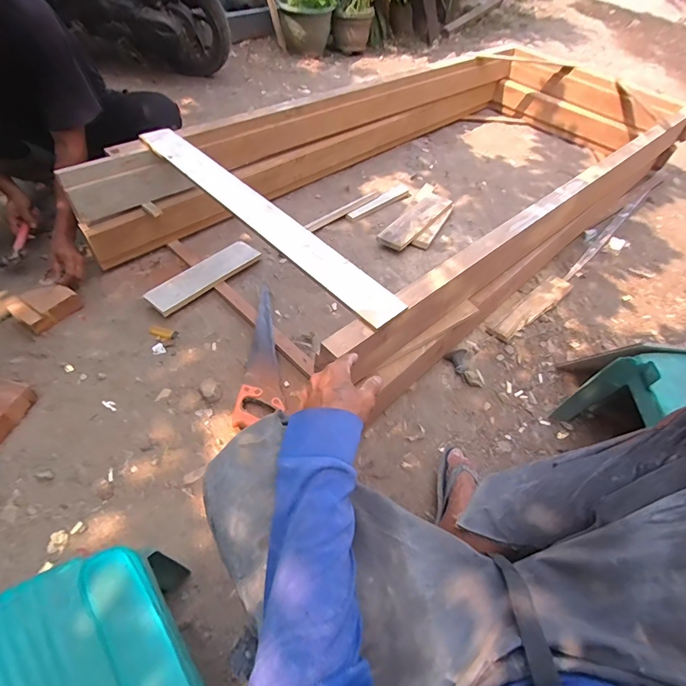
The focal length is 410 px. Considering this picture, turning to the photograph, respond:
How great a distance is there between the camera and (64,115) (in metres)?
0.990

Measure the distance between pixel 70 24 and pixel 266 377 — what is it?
5.385ft

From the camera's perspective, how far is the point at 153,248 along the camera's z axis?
120.3cm

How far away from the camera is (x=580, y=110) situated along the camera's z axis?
1672 mm

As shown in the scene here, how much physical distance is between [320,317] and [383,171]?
0.744 metres

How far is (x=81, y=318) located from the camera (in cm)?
104.6

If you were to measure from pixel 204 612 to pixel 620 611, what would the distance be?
0.615 m

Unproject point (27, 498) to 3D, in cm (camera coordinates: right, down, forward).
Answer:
(-60.2, 29.7, 78.2)

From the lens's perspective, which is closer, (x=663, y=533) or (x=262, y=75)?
(x=663, y=533)

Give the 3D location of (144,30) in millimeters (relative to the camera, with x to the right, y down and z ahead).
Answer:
(-769, -1210, 1588)

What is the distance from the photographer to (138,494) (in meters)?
0.807

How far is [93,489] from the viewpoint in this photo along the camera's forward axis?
804mm

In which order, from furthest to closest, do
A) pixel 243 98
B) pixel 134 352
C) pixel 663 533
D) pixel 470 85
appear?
pixel 243 98 → pixel 470 85 → pixel 134 352 → pixel 663 533

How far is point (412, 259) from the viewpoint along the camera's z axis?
128.3cm

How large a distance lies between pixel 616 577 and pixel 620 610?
31 mm

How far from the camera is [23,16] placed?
839mm

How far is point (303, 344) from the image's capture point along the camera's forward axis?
41.03 inches

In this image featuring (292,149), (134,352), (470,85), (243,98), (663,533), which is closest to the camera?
(663,533)

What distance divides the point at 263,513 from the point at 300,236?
1.929 ft

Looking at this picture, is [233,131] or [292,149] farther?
[292,149]

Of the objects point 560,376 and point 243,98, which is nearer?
point 560,376

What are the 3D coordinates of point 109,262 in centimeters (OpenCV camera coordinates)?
(-64.2, -22.1, 112.4)

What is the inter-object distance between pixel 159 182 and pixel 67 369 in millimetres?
514
